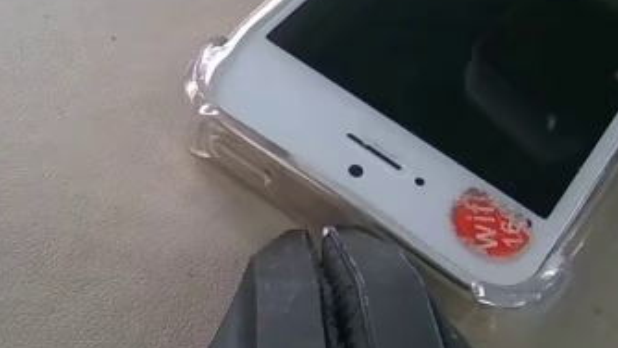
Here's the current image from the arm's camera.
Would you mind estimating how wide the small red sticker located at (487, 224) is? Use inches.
0.5 inches.

